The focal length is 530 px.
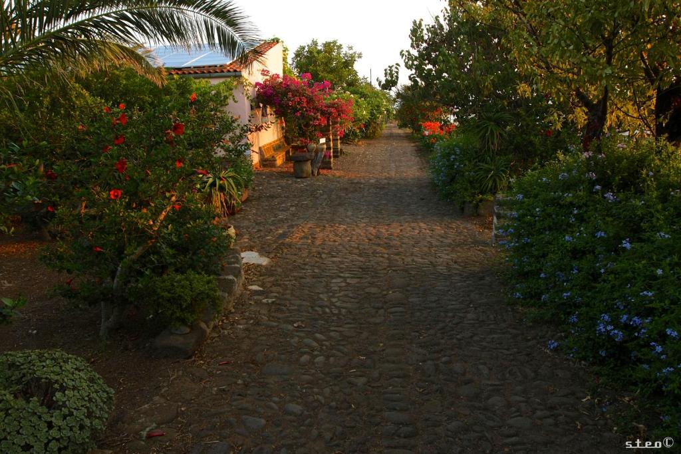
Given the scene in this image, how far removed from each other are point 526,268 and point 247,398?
10.8 feet

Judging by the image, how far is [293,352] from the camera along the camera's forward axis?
458cm

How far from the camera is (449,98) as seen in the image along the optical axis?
35.9 ft

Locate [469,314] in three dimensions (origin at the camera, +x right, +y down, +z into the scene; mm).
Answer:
(1308, 881, 5348)

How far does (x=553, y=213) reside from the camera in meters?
5.53

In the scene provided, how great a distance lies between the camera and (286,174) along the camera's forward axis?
51.5 ft

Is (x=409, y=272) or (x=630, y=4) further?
(x=409, y=272)

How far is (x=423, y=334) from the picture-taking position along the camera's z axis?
16.0 ft

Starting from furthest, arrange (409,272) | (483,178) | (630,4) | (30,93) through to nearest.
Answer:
(483,178) > (30,93) > (409,272) > (630,4)

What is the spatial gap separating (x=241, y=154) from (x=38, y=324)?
13.5 ft

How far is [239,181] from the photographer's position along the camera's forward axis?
10758 millimetres

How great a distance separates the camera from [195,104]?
9.38 meters

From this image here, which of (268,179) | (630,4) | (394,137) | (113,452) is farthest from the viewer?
(394,137)

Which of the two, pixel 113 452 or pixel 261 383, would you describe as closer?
pixel 113 452

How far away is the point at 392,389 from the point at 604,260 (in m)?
2.07

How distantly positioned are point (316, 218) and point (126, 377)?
6282 millimetres

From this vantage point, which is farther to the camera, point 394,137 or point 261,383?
point 394,137

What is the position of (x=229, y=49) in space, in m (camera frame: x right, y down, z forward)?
(-1.65, -2.64, 7.86)

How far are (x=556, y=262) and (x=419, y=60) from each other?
7801 millimetres

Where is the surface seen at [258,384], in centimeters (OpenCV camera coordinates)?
(-63, 121, 405)

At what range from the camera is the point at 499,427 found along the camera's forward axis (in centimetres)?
345

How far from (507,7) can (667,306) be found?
19.2ft

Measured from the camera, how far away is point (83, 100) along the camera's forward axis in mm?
8125
